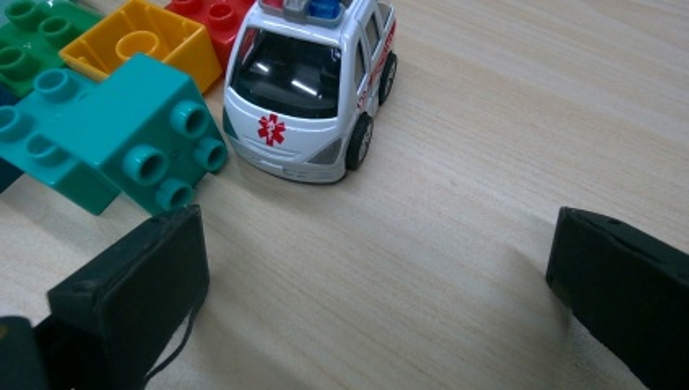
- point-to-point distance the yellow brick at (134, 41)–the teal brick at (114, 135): 1.9 inches
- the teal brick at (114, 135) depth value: 3.2 inches
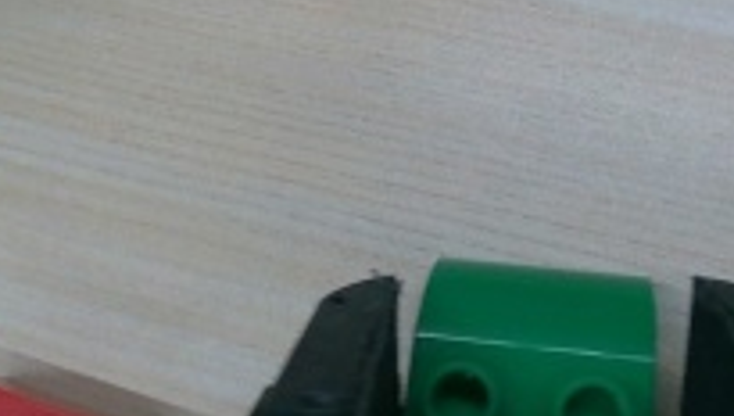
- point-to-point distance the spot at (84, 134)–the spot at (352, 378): 3.6 inches
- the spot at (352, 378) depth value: 2.9 inches
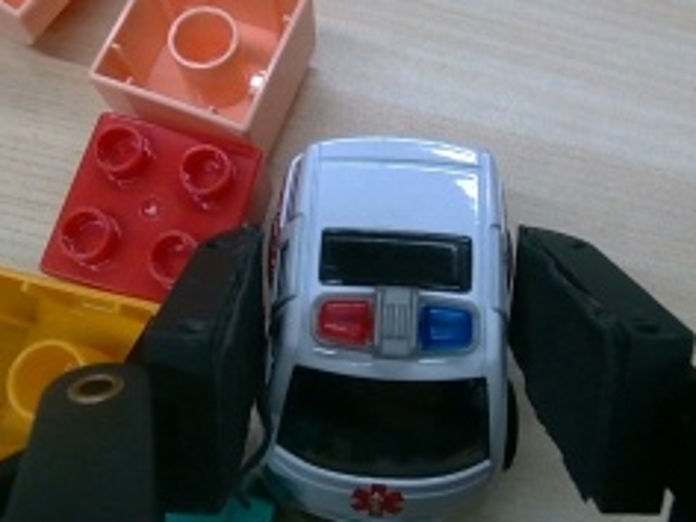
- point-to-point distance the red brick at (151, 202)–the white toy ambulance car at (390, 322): 2.3 inches
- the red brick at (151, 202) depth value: 4.4 inches
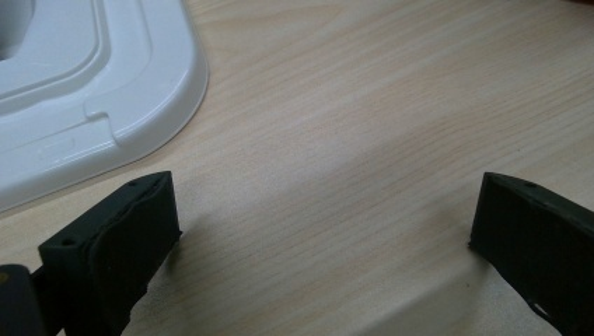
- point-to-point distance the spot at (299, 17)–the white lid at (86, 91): 3.9 inches
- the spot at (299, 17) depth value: 5.7 inches
